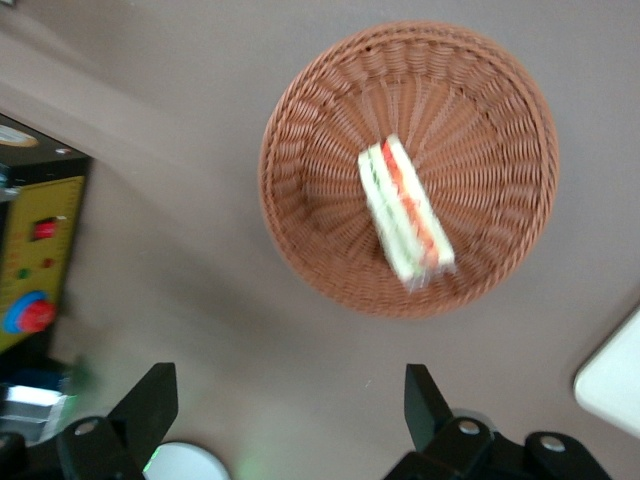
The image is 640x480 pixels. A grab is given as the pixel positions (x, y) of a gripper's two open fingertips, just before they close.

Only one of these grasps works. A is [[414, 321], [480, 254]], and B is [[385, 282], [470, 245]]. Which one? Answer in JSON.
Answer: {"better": "B", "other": "misses"}

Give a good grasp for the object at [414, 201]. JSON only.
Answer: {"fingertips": [[391, 285], [450, 210]]}

